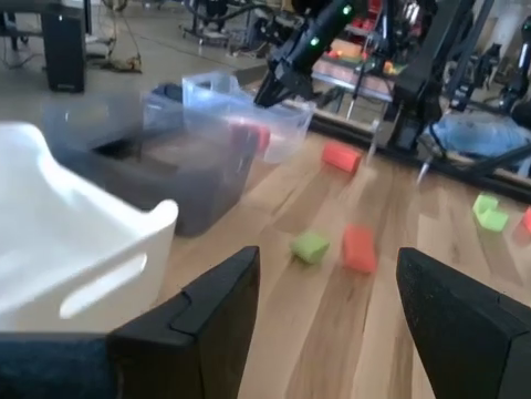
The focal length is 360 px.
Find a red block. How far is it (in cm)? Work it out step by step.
Pixel: (357, 242)
Edge pixels: (342, 248), (373, 248)
Span in pixels = 373 - 342 = 31 px
Physical span ≈ 3.5 cm
Depth = focal length · physical span / span in pixels = 360 · 3.5 / 31 = 40.6 cm
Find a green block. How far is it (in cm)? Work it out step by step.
Pixel: (311, 244)
Edge pixels: (296, 237), (323, 255)
Span in pixels = √((323 - 296)² + (255 - 237)²) = 32 px
Physical span ≈ 3.4 cm
Depth = focal length · physical span / span in pixels = 360 · 3.4 / 32 = 38.2 cm
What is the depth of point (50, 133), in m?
0.367
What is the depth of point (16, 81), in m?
2.834
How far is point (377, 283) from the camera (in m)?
0.374
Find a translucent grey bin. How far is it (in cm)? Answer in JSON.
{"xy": [121, 140], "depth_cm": 47.4}
